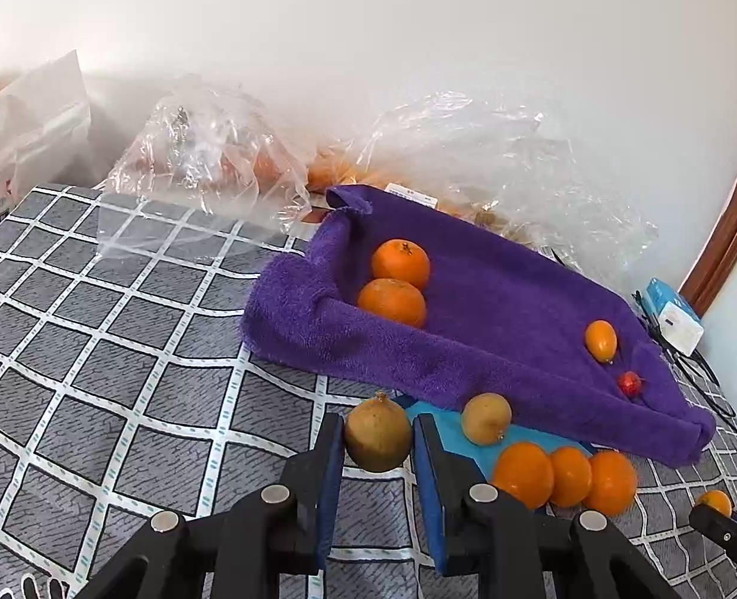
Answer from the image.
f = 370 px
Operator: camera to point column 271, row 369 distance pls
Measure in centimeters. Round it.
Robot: Depth: 17 centimeters.
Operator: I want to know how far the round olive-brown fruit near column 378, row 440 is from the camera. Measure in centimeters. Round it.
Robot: Its depth is about 10 centimeters.
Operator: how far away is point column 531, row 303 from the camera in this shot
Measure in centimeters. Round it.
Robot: Roughly 33 centimeters from the viewpoint.
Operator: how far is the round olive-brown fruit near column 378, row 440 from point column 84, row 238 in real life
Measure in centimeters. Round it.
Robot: Just about 25 centimeters.
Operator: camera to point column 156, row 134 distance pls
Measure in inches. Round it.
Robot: Around 10 inches.
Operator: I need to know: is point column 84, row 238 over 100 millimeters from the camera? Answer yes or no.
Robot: Yes
